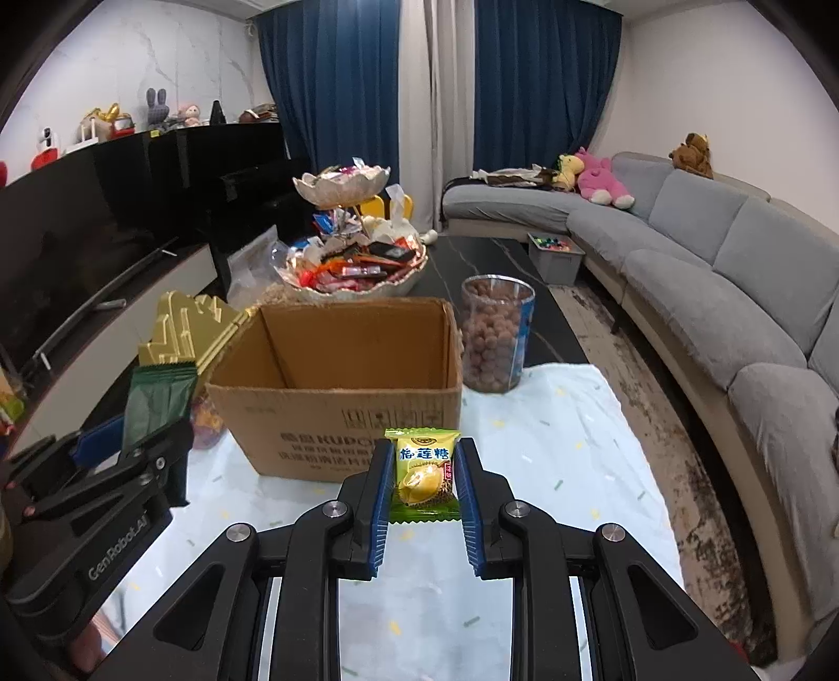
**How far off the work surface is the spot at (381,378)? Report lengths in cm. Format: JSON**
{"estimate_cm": 4}

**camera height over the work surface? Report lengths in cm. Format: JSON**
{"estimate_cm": 32}

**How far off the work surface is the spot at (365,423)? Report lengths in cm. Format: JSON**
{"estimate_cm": 11}

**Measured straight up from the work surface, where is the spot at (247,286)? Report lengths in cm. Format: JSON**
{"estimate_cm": 11}

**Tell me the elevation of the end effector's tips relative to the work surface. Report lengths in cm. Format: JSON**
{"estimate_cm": 21}

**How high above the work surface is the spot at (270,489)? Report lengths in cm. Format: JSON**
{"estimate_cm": 0}

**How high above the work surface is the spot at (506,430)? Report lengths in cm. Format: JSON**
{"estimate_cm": 0}

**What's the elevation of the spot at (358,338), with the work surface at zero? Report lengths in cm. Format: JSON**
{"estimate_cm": 10}

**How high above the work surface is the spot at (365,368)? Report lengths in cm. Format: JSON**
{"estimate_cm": 6}

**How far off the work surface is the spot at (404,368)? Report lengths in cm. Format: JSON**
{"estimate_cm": 6}

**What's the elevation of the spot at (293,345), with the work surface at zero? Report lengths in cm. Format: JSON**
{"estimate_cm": 10}

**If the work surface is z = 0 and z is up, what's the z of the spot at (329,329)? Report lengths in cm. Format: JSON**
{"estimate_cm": 12}

